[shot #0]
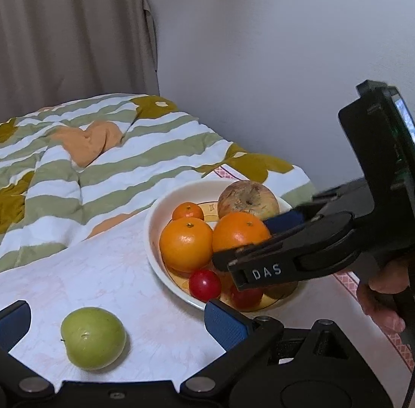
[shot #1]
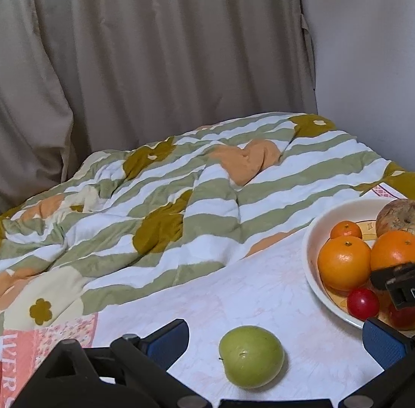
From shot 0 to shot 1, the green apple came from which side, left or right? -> left
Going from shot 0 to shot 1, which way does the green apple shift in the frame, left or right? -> right
